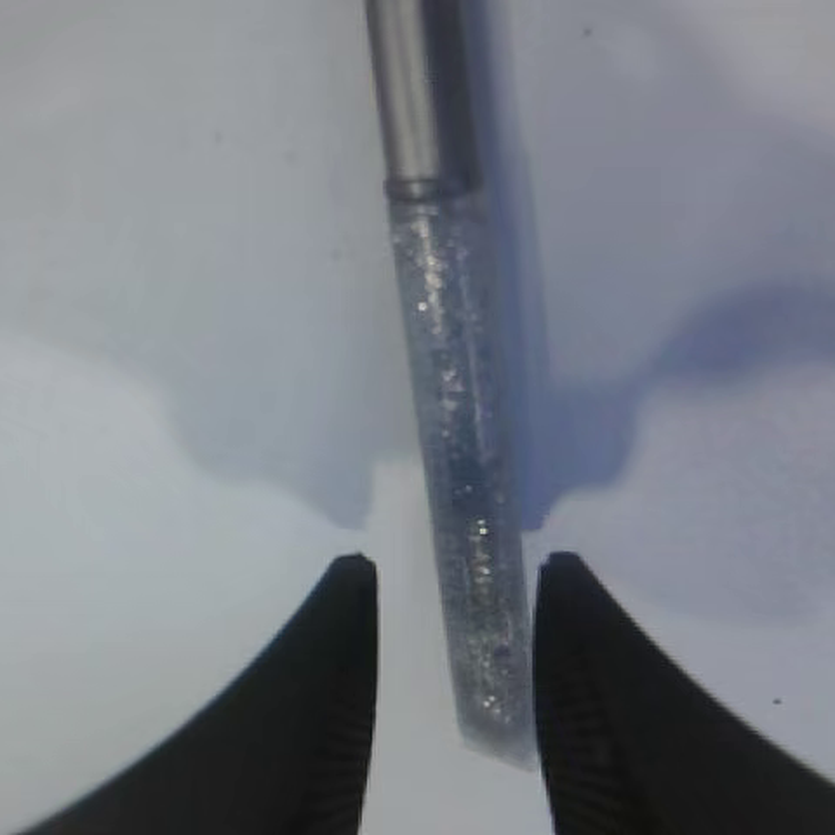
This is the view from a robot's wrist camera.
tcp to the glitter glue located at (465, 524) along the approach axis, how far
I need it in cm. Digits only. 1.4
